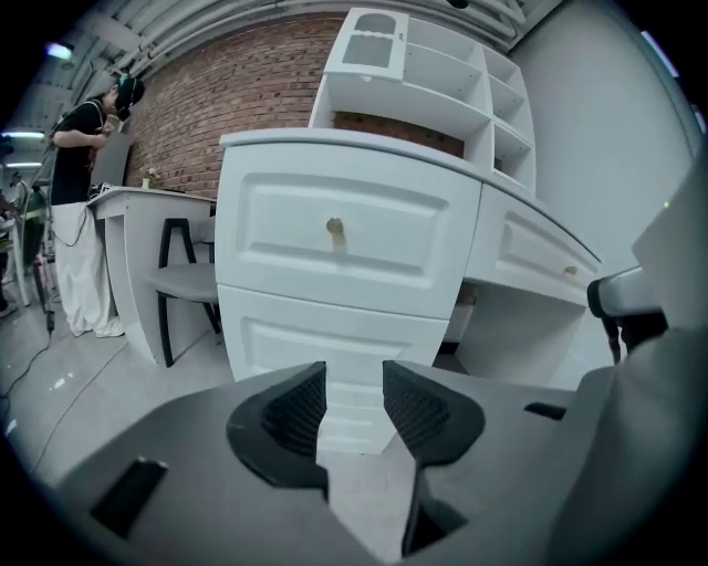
camera-to-spot at pixel (481, 290) distance (m): 0.839
camera-to-spot at pixel (238, 227) distance (m): 0.207
camera-to-spot at pixel (395, 178) distance (m): 0.189
camera-to-spot at pixel (460, 167) distance (m): 0.178
camera-to-spot at pixel (295, 313) distance (m): 0.238
